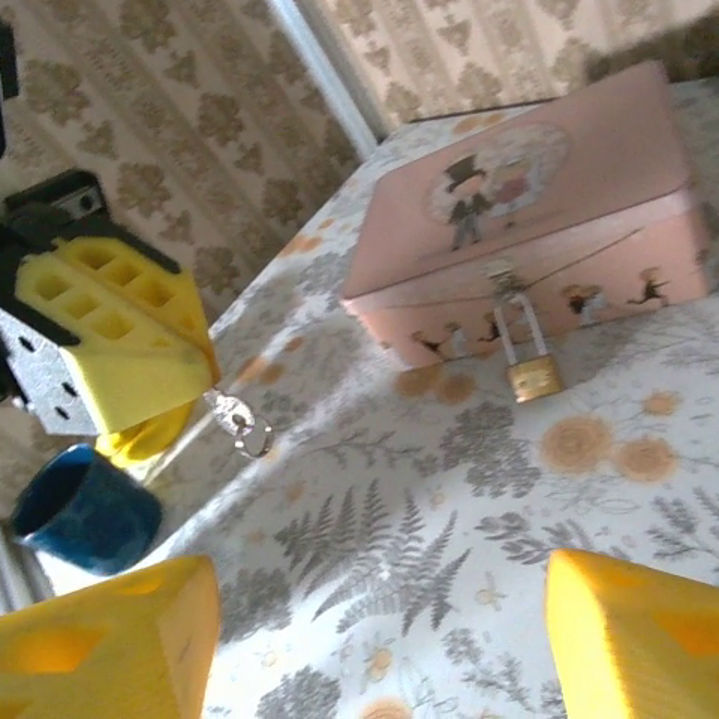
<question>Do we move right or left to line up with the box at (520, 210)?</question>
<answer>right</answer>
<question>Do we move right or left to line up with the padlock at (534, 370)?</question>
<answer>right</answer>
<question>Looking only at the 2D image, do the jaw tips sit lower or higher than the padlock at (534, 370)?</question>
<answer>lower</answer>
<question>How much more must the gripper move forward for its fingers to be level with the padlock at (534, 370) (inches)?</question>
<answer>10.6 inches</answer>
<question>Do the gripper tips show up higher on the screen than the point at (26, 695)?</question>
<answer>yes</answer>
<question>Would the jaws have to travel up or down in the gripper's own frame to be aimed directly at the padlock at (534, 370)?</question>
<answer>down</answer>
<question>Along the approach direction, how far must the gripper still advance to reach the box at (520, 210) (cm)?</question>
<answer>32.5 centimetres</answer>
